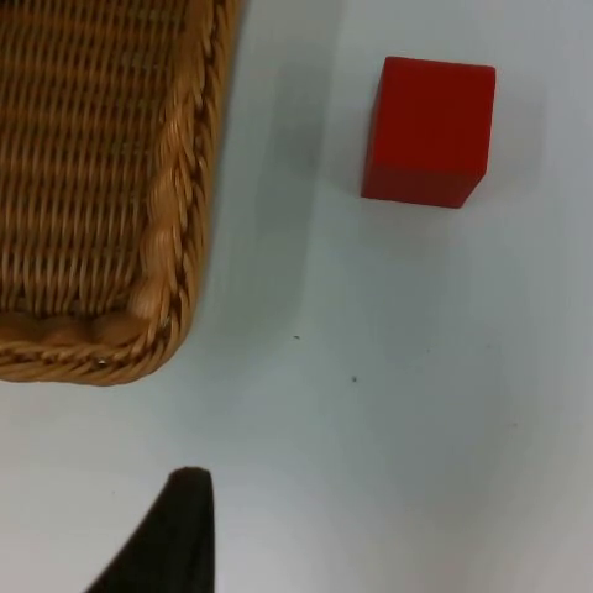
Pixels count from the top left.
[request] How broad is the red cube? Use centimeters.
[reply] 5.1
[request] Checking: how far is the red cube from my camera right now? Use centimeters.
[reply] 33.2
